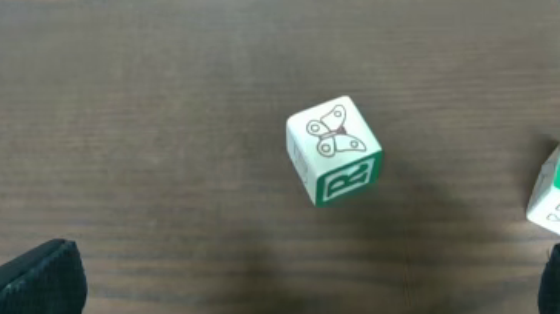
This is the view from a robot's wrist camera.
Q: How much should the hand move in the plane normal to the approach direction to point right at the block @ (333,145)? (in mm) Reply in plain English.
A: The gripper should go 11 mm to the right and 35 mm down.
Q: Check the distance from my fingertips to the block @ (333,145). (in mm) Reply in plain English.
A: The gap is 106 mm.
